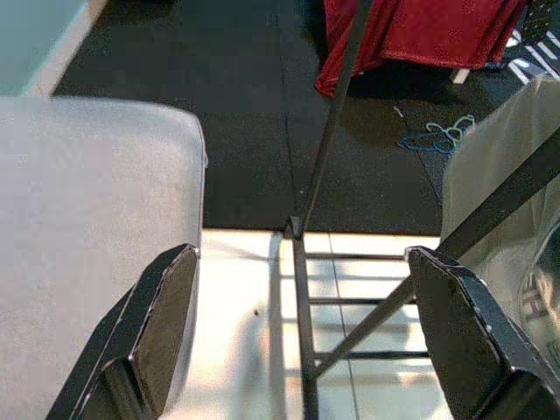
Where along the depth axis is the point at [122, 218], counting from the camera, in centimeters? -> 49.6
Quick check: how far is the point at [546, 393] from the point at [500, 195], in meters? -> 0.187
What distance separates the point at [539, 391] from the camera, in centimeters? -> 6.4
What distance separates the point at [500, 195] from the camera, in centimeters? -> 22.3
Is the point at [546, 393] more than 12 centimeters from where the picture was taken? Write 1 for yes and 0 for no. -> 0
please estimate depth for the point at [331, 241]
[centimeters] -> 97.4
